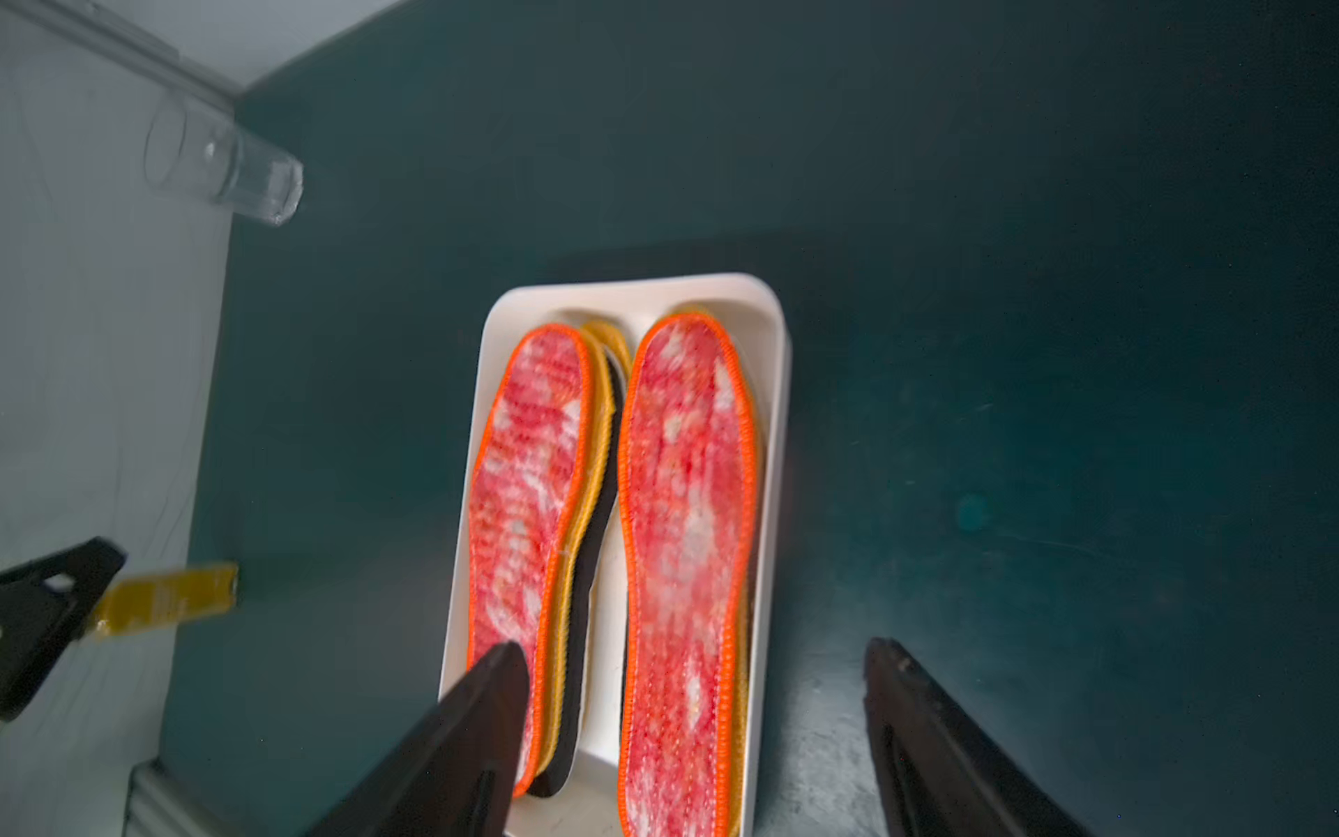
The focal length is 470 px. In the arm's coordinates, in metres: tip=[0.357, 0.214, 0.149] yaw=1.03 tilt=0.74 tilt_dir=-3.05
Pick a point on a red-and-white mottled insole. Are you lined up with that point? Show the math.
Red-and-white mottled insole: at (685, 446)
Going straight down, the gripper lands at: (827, 558)
Error right in the picture ≈ -0.054 m
Error up in the picture ≈ 0.049 m
Picture right, in the arm's axes = (cos(yaw), sin(yaw)) = (cos(1.03), sin(1.03)) = (0.515, 0.857)
Picture up, in the arm's axes = (-sin(yaw), cos(yaw)) = (-0.857, 0.515)
Move = error right × picture right + error up × picture up = -0.054 × (0.515, 0.857) + 0.049 × (-0.857, 0.515) = (-0.070, -0.021) m
New position = tip + move = (0.357, 0.214) + (-0.070, -0.021) = (0.287, 0.193) m
Distance to move = √((-0.070)² + (-0.021)²) = 0.073 m
Lined up (within 0.02 m)? 0.073 ≥ 0.02, so no
